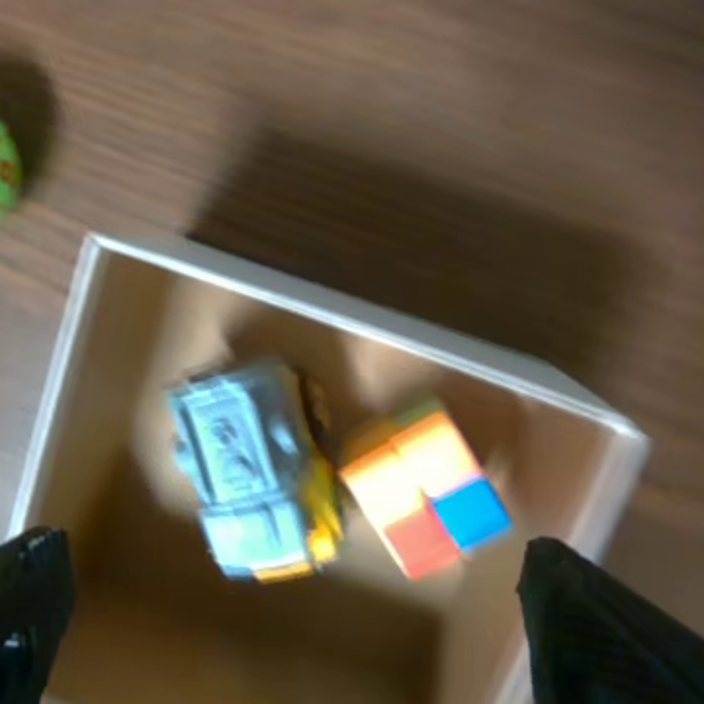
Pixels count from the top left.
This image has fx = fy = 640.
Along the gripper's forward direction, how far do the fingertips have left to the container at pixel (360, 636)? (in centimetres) 16.5 cm
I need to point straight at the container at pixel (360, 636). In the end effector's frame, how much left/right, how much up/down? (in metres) 0.035 m to the right; 0.200 m down
